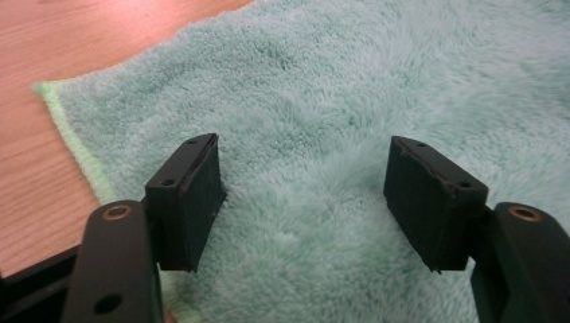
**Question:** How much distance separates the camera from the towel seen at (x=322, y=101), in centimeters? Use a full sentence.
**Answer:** From where the picture was taken, the towel seen at (x=322, y=101) is about 11.3 centimeters away.

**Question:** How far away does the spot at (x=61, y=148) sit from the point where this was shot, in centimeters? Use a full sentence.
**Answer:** The spot at (x=61, y=148) lies at roughly 10.7 centimeters from the camera.

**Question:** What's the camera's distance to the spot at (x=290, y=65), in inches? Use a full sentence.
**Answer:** The spot at (x=290, y=65) lies at roughly 4.8 inches from the camera.

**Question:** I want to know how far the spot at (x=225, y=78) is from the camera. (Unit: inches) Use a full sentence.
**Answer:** From the lens, the spot at (x=225, y=78) is about 4.5 inches away.

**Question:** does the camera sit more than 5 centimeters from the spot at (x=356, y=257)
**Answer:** Yep

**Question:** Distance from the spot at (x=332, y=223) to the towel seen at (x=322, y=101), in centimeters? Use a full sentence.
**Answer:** The towel seen at (x=322, y=101) and the spot at (x=332, y=223) are 4.8 centimeters apart.

